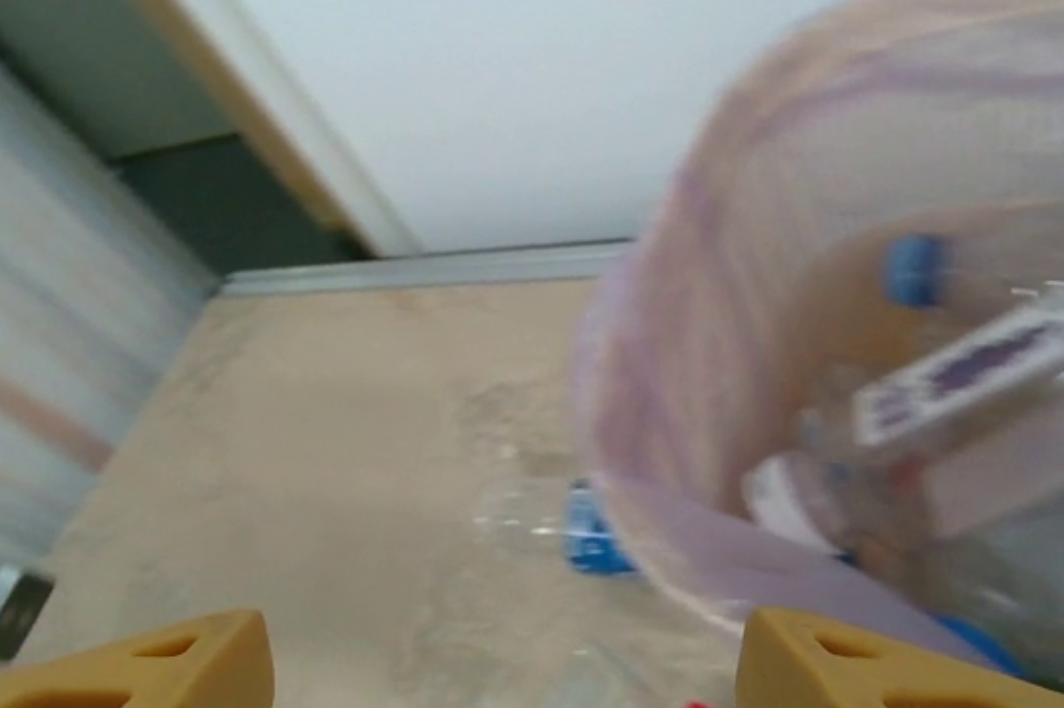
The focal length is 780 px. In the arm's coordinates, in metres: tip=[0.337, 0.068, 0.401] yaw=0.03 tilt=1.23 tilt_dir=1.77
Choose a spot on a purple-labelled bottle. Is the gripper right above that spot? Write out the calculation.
Purple-labelled bottle: at (989, 370)
Where the gripper would land: below the image
Offset right in the image ≈ 0.101 m
Offset up in the image ≈ 0.125 m
Image right, in the arm's axes = (cos(yaw), sin(yaw)) = (cos(0.03), sin(0.03)) = (1.000, 0.030)
Image up, in the arm's axes = (-sin(yaw), cos(yaw)) = (-0.030, 1.000)
Move = offset right · image right + offset up · image up = 0.101 · (1.000, 0.030) + 0.125 · (-0.030, 1.000) = (0.097, 0.128) m
Goal = tip + move = (0.337, 0.068) + (0.097, 0.128) = (0.434, 0.196) m
Distance to move = √(0.097² + 0.128²) = 0.161 m
Lined up (within 0.02 m)? 0.161 ≥ 0.02, so no
